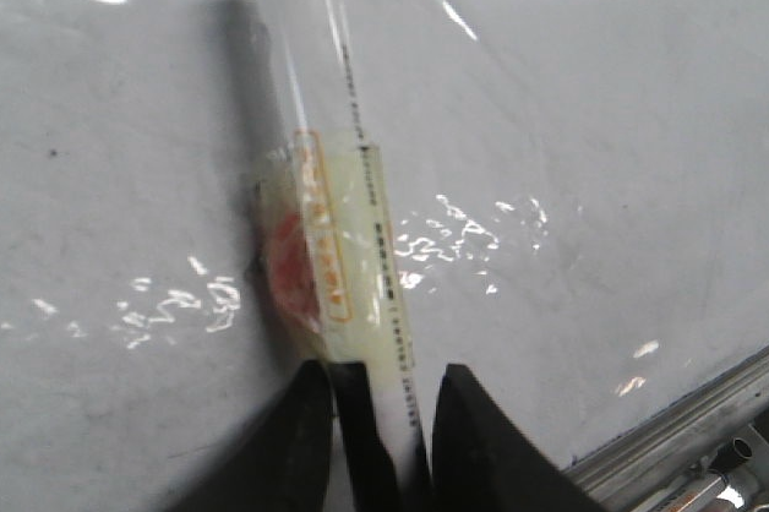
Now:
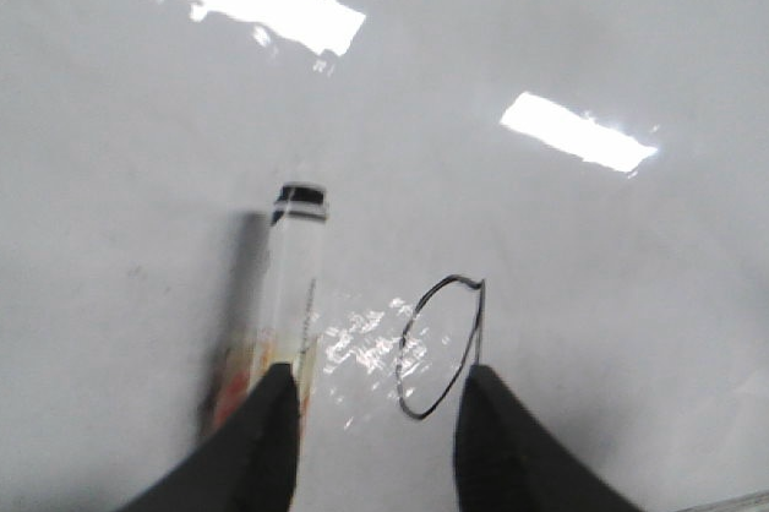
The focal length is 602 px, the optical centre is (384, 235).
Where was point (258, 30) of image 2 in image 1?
out of view
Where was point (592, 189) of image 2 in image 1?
out of view
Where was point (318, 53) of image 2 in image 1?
out of view
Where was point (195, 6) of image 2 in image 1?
out of view
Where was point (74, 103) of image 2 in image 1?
out of view
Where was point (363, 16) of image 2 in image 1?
out of view
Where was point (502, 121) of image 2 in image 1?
out of view
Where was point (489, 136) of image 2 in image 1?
out of view
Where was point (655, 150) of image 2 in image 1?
out of view
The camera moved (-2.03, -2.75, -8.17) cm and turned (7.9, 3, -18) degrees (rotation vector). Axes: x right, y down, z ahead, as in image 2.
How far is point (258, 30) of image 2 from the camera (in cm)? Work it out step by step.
In image 1: out of view, so can't triangulate
Depth ≈ 17.9 cm
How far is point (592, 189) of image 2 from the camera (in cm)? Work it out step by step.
In image 1: out of view, so can't triangulate
Depth ≈ 29.1 cm
